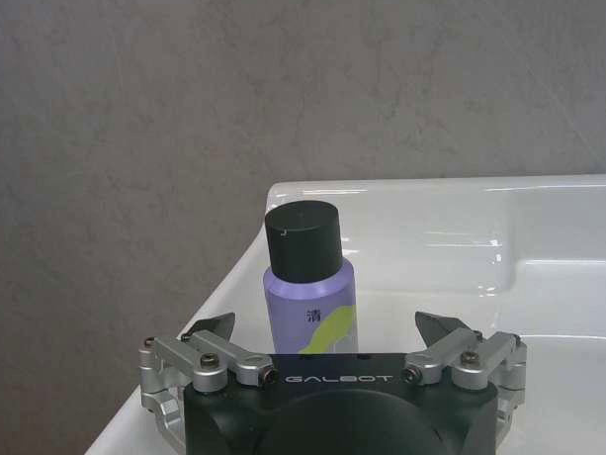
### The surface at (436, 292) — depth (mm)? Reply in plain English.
As far as I can tell, the surface at (436, 292) is 307 mm from the camera.

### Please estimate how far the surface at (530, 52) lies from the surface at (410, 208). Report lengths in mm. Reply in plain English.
Measured point to point, the surface at (530, 52) and the surface at (410, 208) are 149 mm apart.

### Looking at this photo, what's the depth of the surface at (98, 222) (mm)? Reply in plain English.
From the viewpoint of this photo, the surface at (98, 222) is 487 mm away.

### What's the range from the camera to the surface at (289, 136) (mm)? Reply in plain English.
The camera sees the surface at (289, 136) at a depth of 373 mm.

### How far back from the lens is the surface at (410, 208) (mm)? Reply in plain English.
Measured from the camera, the surface at (410, 208) is 342 mm away.

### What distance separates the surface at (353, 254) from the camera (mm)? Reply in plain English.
As far as I can tell, the surface at (353, 254) is 342 mm from the camera.

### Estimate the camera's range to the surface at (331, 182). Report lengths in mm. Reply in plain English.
Looking through the camera, the surface at (331, 182) is about 374 mm away.

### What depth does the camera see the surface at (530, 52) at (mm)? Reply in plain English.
The picture puts the surface at (530, 52) at a depth of 295 mm.

